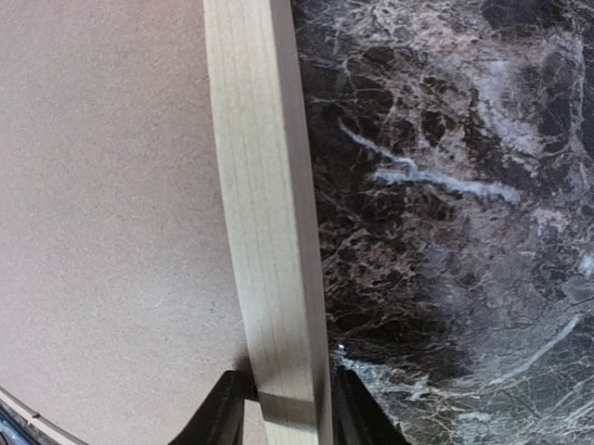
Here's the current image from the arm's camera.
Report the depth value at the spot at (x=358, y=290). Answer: I'd say 0.099 m.
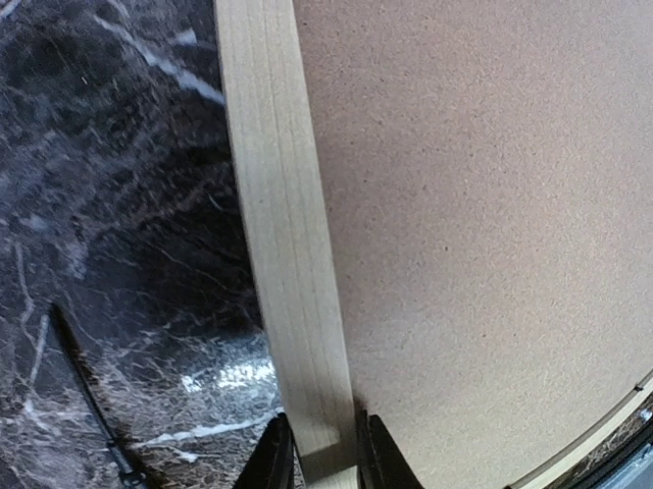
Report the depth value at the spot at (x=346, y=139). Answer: I'd say 0.118 m.
